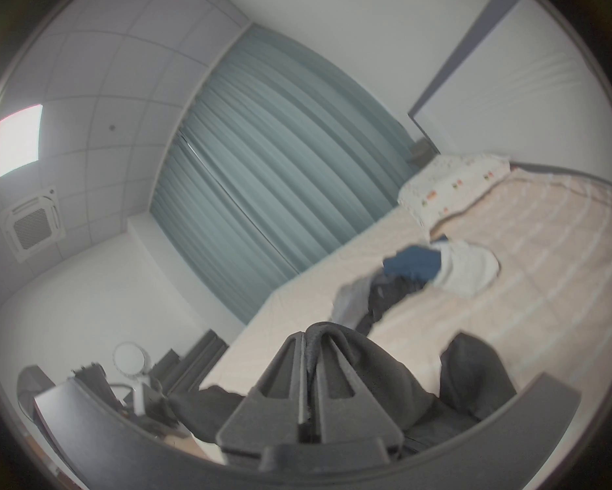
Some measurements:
How far off is the point at (215, 297) from whoever took this picture (m)? Digits only.
2.63

I need to know if the point at (357, 234) is closer than 3.6 m to the camera. (Y/N)
Y

Tell me by how much the point at (277, 146) is farther from the camera than the point at (427, 157). In m, please. Digits only.
0.49

Between the point at (374, 172) and the point at (455, 204), which is nearer the lens?
point at (455, 204)

How far off is the point at (267, 190) from whoever took this picture (m)? Digits only.
1.67

What is the true 3D distance from the point at (374, 172) to the point at (357, 234) (m)? Digits only.
0.59

